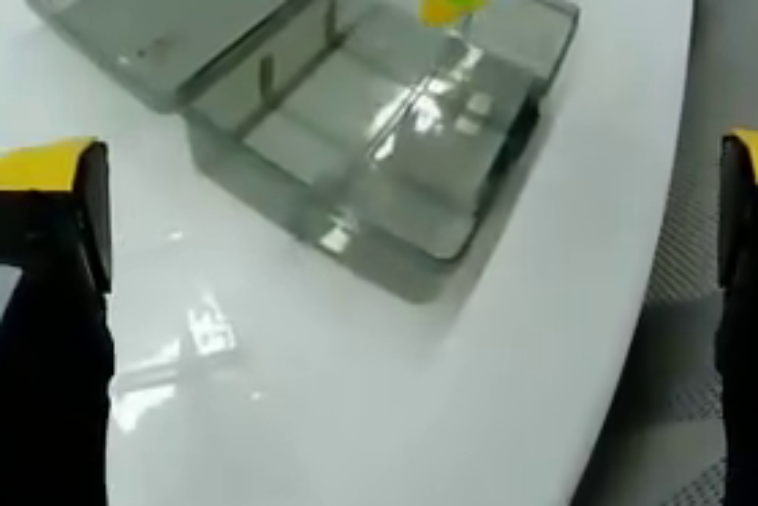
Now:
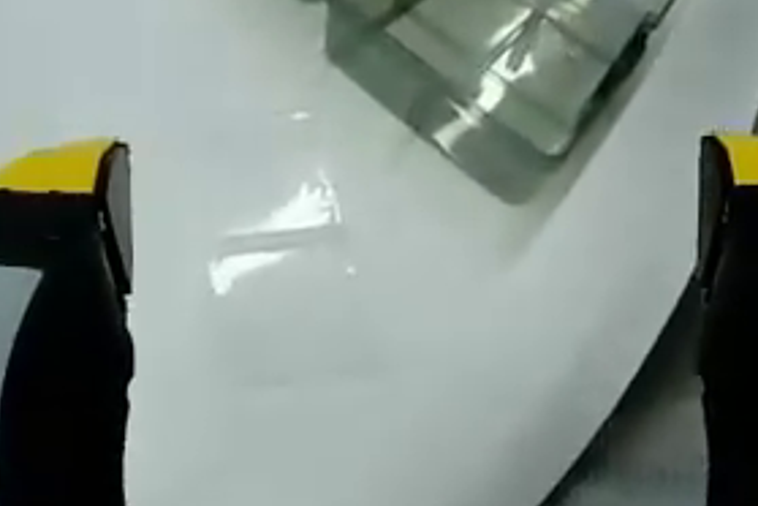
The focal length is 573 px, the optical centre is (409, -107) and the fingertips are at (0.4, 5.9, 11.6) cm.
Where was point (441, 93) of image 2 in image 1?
[318, 200]
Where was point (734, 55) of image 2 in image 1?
[637, 105]
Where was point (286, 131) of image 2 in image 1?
[163, 254]
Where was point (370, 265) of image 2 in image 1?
[278, 386]
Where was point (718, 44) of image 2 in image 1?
[617, 96]
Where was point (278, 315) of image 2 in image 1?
[193, 449]
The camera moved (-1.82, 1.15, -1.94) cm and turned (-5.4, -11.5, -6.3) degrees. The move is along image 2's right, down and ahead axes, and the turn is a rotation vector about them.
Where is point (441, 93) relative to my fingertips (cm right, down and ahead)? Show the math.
Same point in image 1: (318, 200)
Lens distortion: too large to triangulate
Estimated depth ≈ 19.7 cm
Right of the camera ≈ 1.2 cm
Down from the camera ≈ 7.2 cm
Offset = (right, down, depth) - fingertips = (1.2, 7.2, 19.7) - (0.4, 5.9, 11.6) = (0.8, 1.3, 8.1) cm
Is that point where the fingertips would close? no
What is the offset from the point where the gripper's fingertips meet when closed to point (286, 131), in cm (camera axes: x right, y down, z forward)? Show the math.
Same point in image 1: (163, 254)
Lens distortion: too large to triangulate
Estimated depth ≈ 21.6 cm
Right of the camera ≈ -5.0 cm
Down from the camera ≈ 9.7 cm
Offset = (right, down, depth) - fingertips = (-5.0, 9.7, 21.6) - (0.4, 5.9, 11.6) = (-5.4, 3.8, 10.0) cm
Is that point where the fingertips would close? no
